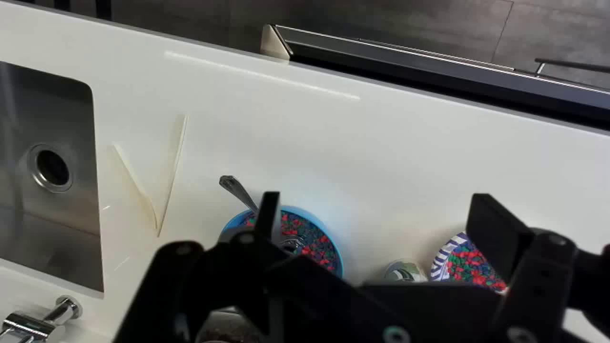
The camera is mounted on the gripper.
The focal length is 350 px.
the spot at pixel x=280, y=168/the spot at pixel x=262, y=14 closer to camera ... The spot at pixel x=280, y=168.
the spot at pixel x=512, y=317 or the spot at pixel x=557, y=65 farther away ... The spot at pixel x=557, y=65.
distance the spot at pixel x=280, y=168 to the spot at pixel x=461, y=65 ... 26.8 cm.
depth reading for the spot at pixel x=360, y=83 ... 42.2 cm.
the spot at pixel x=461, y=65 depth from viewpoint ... 44.0 cm.
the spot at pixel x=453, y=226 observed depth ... 46.0 cm.
